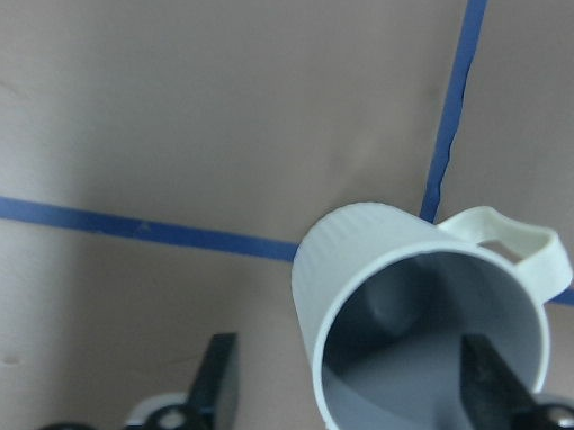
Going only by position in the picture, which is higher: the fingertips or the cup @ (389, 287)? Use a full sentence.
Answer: In the picture, the cup @ (389, 287) appears higher than the fingertips.
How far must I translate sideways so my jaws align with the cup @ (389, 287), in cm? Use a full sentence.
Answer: The lateral move that lines the hand up with the cup @ (389, 287) is 3.5 cm to the right.
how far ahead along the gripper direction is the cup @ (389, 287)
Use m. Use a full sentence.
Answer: Counting only the direction the gripper points, the cup @ (389, 287) is ahead of the jaw tips by 0.139 m.
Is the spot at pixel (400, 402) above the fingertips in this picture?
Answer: No.
